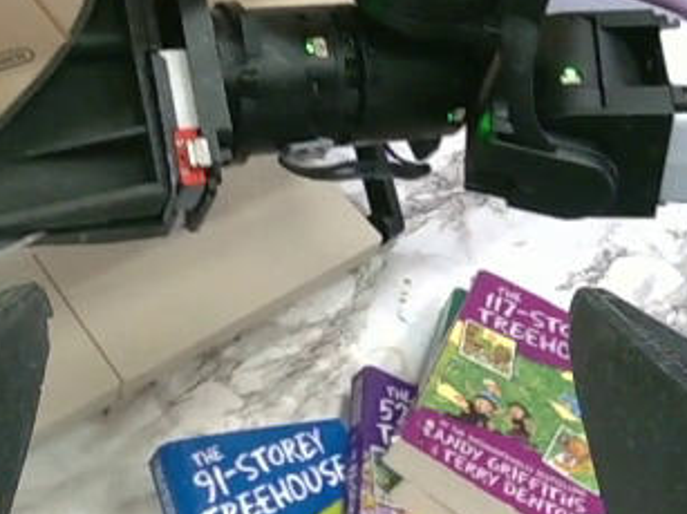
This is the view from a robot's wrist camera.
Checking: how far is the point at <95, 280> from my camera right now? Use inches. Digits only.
22.8
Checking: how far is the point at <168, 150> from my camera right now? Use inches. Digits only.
11.2
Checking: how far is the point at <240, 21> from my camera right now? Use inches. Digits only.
12.2
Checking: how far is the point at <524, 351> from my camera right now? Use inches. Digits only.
23.9
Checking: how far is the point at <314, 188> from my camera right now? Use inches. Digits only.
26.9
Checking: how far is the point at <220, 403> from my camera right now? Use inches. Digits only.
23.1
